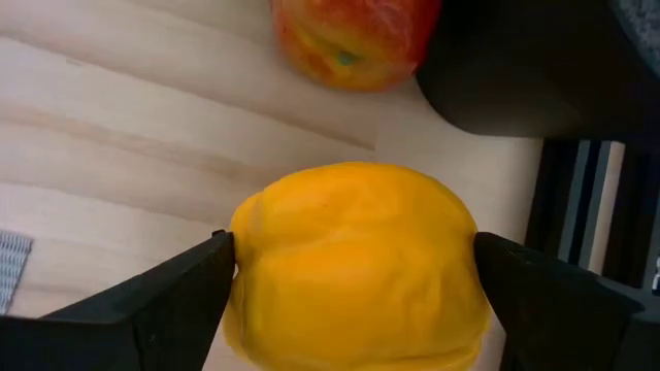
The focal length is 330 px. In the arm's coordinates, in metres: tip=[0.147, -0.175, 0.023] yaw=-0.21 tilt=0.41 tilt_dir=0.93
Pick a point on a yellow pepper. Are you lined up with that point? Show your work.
Yellow pepper: pixel (355, 268)
Going straight down, the gripper lands at: (360, 243)
Gap right in the picture ≈ -0.007 m
Gap up in the picture ≈ -0.004 m
Picture right, in the arm's axes = (cos(yaw), sin(yaw)) = (cos(-0.21), sin(-0.21)) = (0.978, -0.208)
Picture up, in the arm's axes = (-sin(yaw), cos(yaw)) = (0.208, 0.978)
Move = gap right · picture right + gap up · picture up = -0.007 · (0.978, -0.208) + (-0.004) · (0.208, 0.978) = (-0.008, -0.002) m
Goal = tip + move = (0.147, -0.175) + (-0.008, -0.002) = (0.139, -0.177) m
Distance to move = √((-0.008)² + (-0.002)²) = 0.008 m
Lined up (within 0.02 m)? 0.008 < 0.02, so yes
